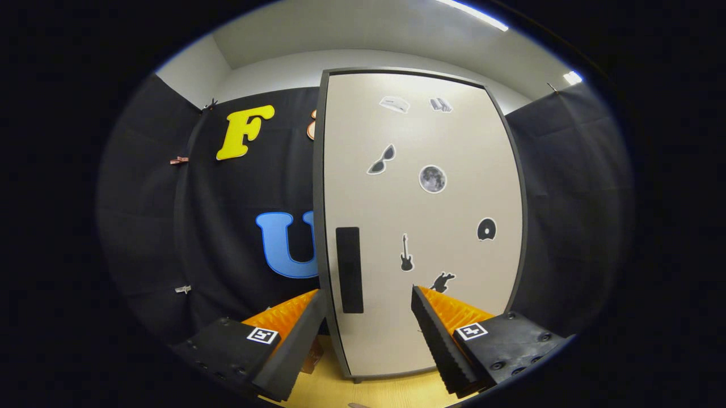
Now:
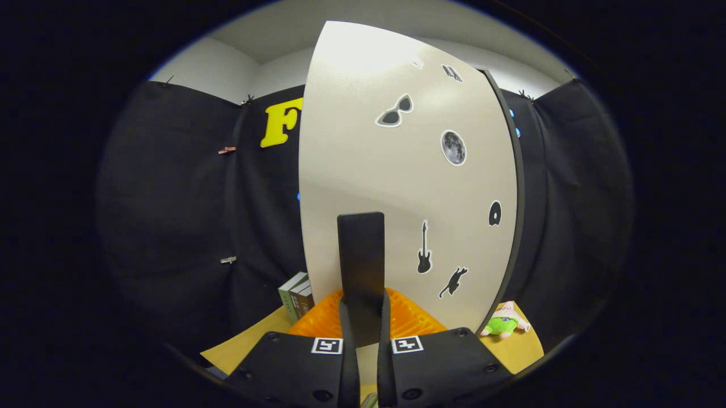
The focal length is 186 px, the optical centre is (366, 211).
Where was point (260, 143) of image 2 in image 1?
[216, 154]
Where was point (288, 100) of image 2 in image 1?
[253, 107]
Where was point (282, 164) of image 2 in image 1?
[240, 181]
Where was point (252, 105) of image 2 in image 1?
[214, 110]
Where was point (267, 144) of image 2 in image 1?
[224, 156]
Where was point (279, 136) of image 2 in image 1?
[238, 148]
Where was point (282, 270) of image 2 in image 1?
[243, 302]
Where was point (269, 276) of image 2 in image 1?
[230, 308]
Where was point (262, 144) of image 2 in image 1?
[218, 156]
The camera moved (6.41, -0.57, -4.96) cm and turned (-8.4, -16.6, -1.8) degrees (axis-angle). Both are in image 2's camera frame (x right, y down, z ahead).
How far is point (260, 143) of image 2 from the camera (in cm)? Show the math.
Match in image 1: (216, 154)
Lens distortion: too large to triangulate
Depth: about 83.2 cm
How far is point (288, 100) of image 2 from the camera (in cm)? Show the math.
Match in image 1: (253, 107)
Lens distortion: too large to triangulate
Depth: about 79.3 cm
